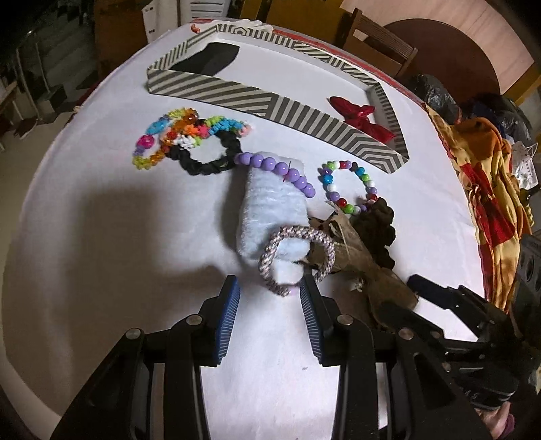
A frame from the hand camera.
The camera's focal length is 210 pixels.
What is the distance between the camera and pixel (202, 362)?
approx. 6.4 cm
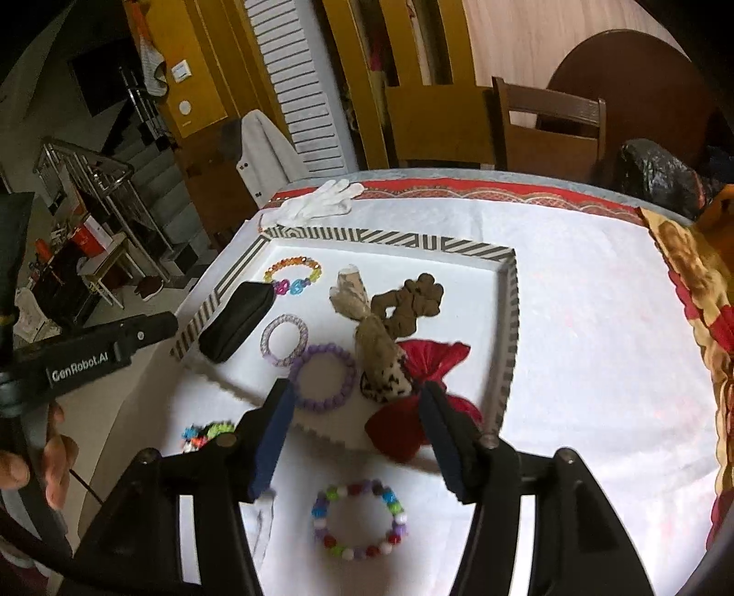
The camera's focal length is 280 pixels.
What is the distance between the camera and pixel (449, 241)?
approx. 28.3 cm
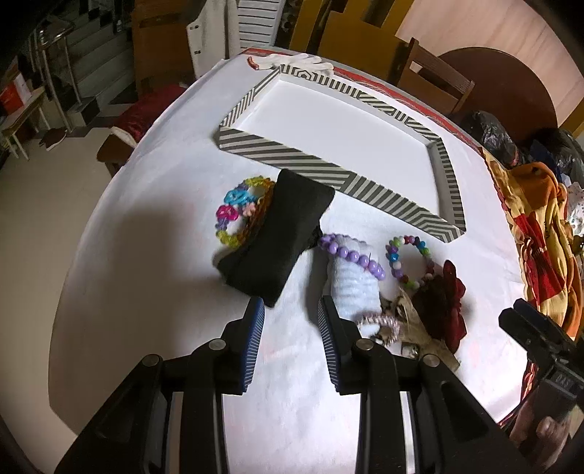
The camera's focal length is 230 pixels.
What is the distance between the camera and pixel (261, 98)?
approx. 28.7 cm
